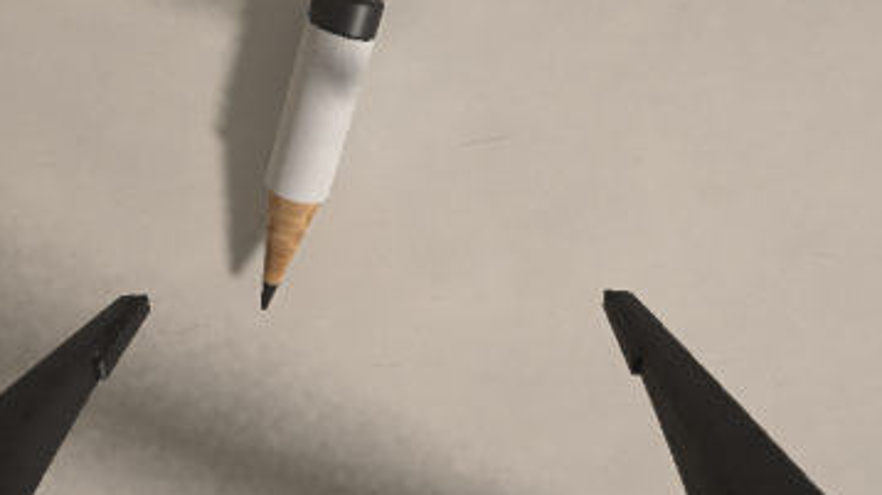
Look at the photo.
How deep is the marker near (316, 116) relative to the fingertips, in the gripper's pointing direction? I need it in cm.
4.5
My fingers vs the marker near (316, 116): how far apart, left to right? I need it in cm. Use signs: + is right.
-1.7
